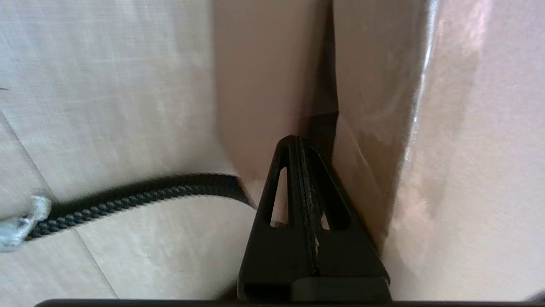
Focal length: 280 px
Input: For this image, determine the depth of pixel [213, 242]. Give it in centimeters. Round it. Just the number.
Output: 37
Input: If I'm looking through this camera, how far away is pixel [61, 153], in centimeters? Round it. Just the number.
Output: 23
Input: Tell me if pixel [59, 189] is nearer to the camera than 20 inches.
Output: yep
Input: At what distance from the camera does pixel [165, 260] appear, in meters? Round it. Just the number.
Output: 0.35
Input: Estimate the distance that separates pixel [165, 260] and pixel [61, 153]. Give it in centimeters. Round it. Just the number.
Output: 18
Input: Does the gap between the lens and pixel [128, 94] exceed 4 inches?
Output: yep
